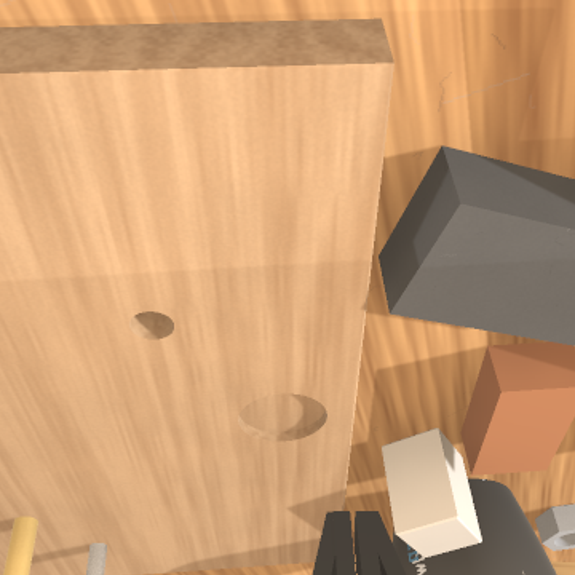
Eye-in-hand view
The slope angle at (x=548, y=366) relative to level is 90 degrees.
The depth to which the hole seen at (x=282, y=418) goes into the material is 0.3 centimetres.
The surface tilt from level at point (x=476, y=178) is 90 degrees.
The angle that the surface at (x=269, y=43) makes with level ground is 90 degrees.
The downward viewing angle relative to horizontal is 42 degrees.
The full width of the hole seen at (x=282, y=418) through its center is 2.3 centimetres.
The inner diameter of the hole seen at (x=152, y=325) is 1.0 centimetres.
